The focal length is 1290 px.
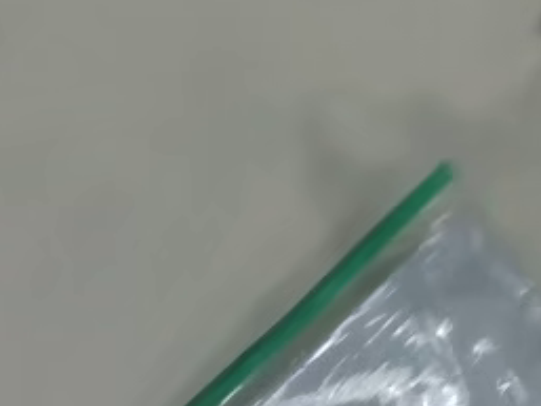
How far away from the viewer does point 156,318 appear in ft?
1.794

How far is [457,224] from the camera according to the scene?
592 millimetres

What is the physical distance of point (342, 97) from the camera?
60.3cm

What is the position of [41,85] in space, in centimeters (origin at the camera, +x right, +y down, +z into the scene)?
(-9.9, -5.0, 58.4)

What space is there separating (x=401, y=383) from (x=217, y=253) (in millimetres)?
98

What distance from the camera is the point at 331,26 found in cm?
61.9

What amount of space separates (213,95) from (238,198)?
0.051 meters

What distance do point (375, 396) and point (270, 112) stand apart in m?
0.140

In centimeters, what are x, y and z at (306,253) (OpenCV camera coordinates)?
(1.6, 2.2, 57.0)

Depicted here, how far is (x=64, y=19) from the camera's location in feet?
1.971

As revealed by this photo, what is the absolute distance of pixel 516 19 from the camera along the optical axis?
635 millimetres

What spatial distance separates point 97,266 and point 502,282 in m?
0.183

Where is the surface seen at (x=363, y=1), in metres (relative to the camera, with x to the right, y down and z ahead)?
(0.045, -0.096, 0.628)

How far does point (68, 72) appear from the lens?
1.932 ft

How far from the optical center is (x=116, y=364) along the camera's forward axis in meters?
0.534

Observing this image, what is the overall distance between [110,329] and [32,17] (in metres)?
0.151

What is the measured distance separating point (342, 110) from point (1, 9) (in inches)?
6.15

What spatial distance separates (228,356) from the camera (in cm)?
54.2
